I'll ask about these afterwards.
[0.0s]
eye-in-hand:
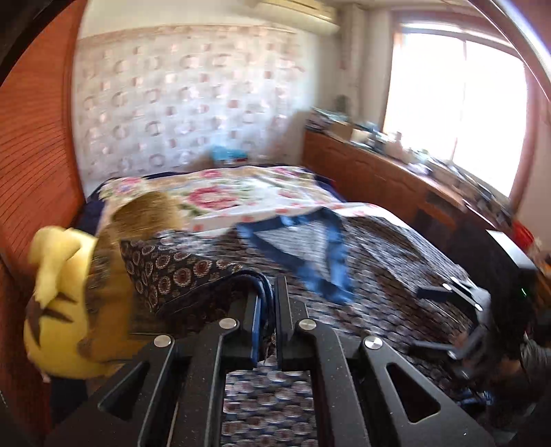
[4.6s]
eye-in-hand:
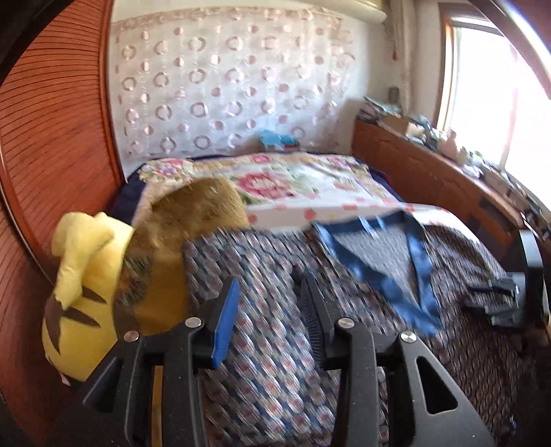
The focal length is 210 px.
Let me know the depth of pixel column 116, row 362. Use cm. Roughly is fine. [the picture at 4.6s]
5 cm
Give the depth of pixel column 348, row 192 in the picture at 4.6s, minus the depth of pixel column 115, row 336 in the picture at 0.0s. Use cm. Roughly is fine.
87 cm
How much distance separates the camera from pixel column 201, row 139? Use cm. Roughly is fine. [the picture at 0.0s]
189 cm
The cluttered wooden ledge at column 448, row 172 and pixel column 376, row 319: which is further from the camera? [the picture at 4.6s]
the cluttered wooden ledge at column 448, row 172
